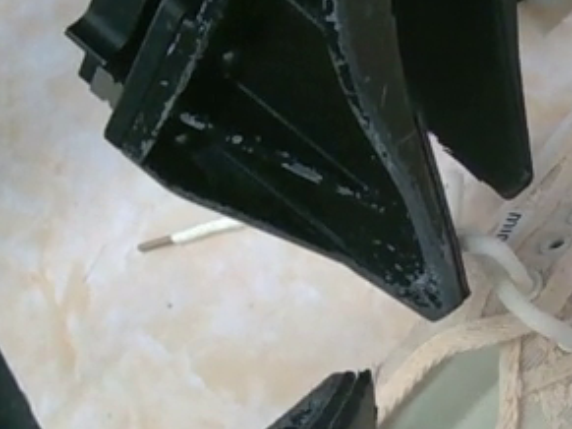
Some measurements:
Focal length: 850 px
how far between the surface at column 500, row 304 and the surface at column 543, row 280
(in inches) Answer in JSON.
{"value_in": 0.5}

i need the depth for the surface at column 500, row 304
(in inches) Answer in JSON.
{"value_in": 8.7}

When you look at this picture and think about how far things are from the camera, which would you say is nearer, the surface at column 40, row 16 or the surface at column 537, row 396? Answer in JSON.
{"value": "surface at column 537, row 396"}

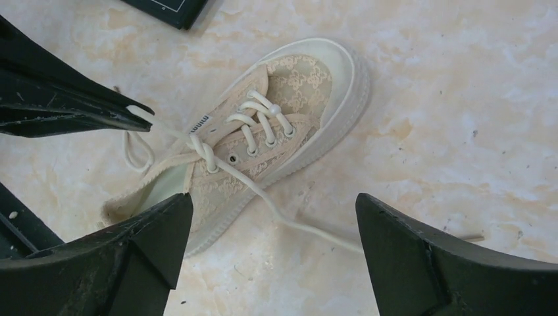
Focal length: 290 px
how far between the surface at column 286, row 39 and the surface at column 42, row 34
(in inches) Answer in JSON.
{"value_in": 13.0}

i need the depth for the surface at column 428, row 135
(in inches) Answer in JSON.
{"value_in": 9.6}

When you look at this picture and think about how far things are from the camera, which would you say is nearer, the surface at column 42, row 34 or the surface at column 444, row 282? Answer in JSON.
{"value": "surface at column 444, row 282"}

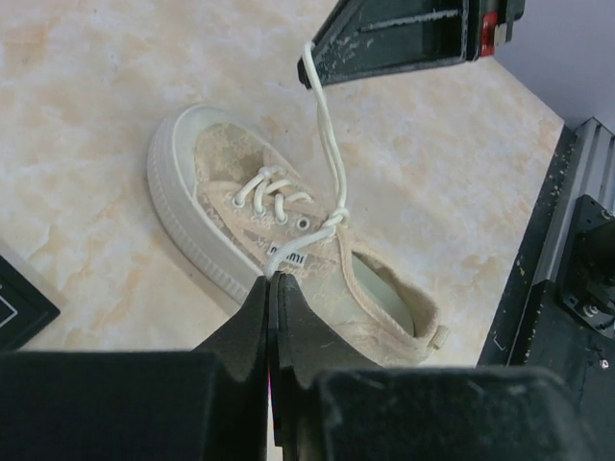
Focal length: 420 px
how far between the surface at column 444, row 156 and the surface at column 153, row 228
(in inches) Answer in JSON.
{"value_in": 13.3}

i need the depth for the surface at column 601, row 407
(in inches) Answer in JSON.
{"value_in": 15.7}

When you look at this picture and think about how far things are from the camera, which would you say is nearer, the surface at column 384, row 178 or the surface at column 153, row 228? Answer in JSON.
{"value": "surface at column 153, row 228"}

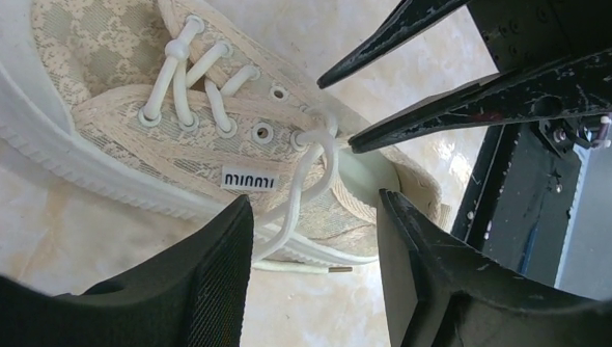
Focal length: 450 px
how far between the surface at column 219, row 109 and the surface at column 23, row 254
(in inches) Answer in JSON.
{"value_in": 4.2}

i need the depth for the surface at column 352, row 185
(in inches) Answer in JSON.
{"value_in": 8.4}

